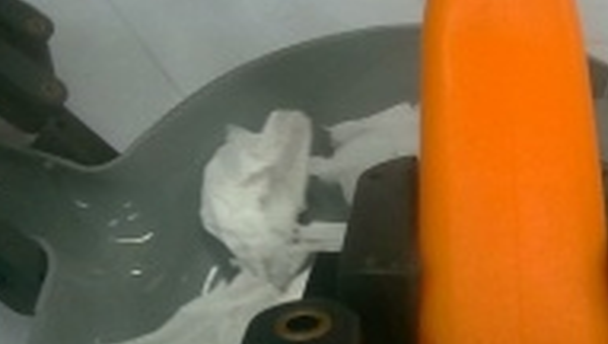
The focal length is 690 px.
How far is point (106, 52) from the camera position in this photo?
297 millimetres

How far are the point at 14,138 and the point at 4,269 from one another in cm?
4.8

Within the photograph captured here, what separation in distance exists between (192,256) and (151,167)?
0.097 ft

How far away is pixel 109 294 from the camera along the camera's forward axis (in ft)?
0.694

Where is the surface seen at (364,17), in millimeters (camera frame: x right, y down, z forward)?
(24, -59, 264)

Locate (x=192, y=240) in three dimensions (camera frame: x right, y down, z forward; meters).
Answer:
(-0.032, 0.021, 0.219)

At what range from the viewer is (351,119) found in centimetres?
22.6

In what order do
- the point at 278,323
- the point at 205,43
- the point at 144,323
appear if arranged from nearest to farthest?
the point at 278,323 < the point at 144,323 < the point at 205,43

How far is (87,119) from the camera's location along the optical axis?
10.93 inches

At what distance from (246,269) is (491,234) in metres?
0.135

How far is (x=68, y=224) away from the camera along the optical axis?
21.4cm

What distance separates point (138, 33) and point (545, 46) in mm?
235

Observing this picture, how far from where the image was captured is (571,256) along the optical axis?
77mm

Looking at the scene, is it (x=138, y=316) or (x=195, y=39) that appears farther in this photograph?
(x=195, y=39)

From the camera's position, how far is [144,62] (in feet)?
0.942

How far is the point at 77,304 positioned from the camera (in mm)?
204

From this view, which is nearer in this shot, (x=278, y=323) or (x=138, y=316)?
(x=278, y=323)

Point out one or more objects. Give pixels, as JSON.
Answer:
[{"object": "pan", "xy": [281, 65]}]
